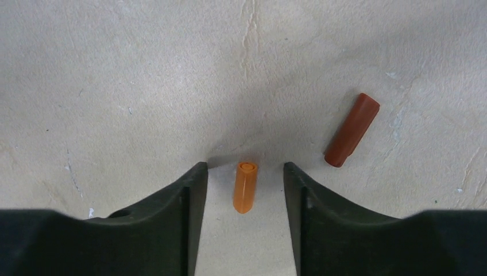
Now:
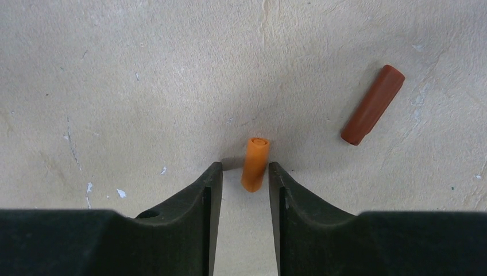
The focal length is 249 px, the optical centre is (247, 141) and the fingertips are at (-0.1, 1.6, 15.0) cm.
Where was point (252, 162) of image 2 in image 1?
[242, 185]
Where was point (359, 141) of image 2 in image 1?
[342, 162]
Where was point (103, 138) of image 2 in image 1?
[101, 167]
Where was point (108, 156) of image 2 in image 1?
[107, 183]
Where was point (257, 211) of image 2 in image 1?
[251, 229]
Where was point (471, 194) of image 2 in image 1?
[454, 206]
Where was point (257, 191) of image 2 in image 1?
[248, 211]
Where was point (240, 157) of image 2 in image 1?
[230, 182]
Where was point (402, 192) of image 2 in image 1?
[388, 207]
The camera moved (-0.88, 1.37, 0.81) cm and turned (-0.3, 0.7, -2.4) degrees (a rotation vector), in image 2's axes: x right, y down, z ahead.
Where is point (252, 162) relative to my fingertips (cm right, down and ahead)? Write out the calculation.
Same point in image 1: (242, 185)
Lens distortion: small
Corrected for the turn = (242, 185) rotated by (0.3, -0.7, 2.4) degrees = (237, 183)
Parallax in y = 183 − 162 = 21 px
Pixels from centre = 183 − 141 = 42 px
Depth = (focal length × move down − pixels from centre × move ahead) ÷ parallax = (249 × 1.37 − 42 × 0.81) ÷ 21 = (341.13 − 34.02) ÷ 21 = 307.11 ÷ 21 = 14.6 cm
Right of the camera = (x − centre x) × depth ÷ focal length = (252 − 247) × 14.6 ÷ 249 = 0.3 cm
Down from the camera = (y − centre y) × depth ÷ focal length = (162 − 141) × 14.6 ÷ 249 = 1.2 cm
From the fingertips = (right, down, depth) − fingertips = (0.3, 1.2, 14.6) − (-0.1, 1.6, 15.0) = (0.4, -0.4, -0.4) cm
Is that point where the fingertips would close? yes
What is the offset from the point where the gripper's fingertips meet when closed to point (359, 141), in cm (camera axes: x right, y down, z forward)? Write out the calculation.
Same point in image 1: (342, 162)
Lens distortion: small
Corrected for the turn = (342, 162) rotated by (0.3, -0.7, 2.4) degrees = (338, 164)
Parallax in y = 164 − 141 = 23 px
Pixels from centre = 164 − 141 = 23 px
Depth = (focal length × move down − pixels from centre × move ahead) ÷ parallax = (249 × 1.37 − 23 × 0.81) ÷ 23 = (341.13 − 18.63) ÷ 23 = 322.5 ÷ 23 = 14.0 cm
Right of the camera = (x − centre x) × depth ÷ focal length = (359 − 247) × 14.0 ÷ 249 = 6.3 cm
Down from the camera = (y − centre y) × depth ÷ focal length = (141 − 141) × 14.0 ÷ 249 = 0.0 cm
From the fingertips = (right, down, depth) − fingertips = (6.3, 0.0, 14.0) − (-0.1, 1.6, 15.0) = (6.4, -1.6, -1.0) cm
Is that point where the fingertips would close? no
